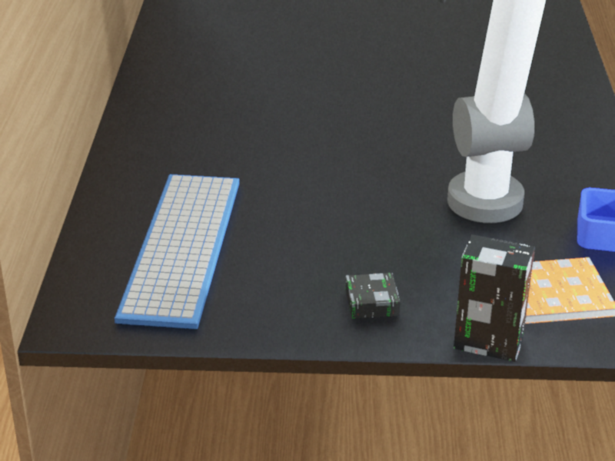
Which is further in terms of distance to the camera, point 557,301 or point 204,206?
point 204,206

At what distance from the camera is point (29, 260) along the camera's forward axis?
195.4 centimetres

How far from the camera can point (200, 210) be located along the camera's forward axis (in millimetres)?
2192

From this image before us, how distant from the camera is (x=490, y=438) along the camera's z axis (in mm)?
2971

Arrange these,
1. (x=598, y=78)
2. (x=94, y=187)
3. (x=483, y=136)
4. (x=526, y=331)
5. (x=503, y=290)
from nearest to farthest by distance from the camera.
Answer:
(x=503, y=290) < (x=526, y=331) < (x=483, y=136) < (x=94, y=187) < (x=598, y=78)

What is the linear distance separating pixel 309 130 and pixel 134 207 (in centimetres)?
42.5

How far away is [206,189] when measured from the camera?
2.25m

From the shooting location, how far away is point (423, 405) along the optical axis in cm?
306.7

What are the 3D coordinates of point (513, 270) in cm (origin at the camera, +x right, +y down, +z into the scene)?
(29.5, 5.8, 179.0)

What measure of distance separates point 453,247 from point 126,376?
3.445 ft

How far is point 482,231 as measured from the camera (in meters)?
2.17

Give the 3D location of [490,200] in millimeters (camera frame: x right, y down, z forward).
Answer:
(322, -53, 2191)

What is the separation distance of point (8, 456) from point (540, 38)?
5.116ft

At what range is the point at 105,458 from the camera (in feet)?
8.68

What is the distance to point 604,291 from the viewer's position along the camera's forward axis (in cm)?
199.9

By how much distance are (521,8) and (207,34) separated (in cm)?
106.8

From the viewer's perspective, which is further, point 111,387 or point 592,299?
point 111,387
